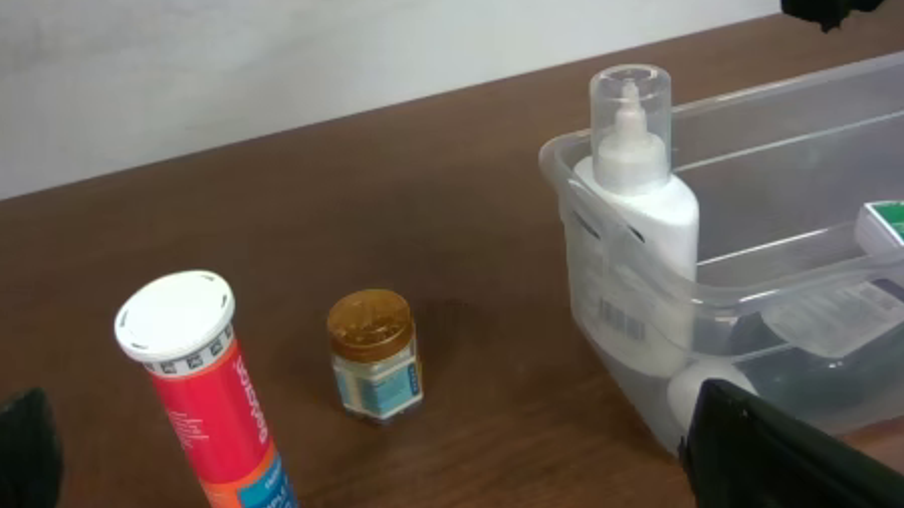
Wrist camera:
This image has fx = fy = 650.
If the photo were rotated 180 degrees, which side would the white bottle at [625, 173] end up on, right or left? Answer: left
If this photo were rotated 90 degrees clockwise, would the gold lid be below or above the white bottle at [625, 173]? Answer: above
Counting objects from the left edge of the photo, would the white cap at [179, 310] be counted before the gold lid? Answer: yes
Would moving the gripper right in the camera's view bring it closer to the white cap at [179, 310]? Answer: no
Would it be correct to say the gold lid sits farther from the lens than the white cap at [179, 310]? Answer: yes
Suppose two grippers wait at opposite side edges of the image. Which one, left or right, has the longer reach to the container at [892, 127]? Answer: left
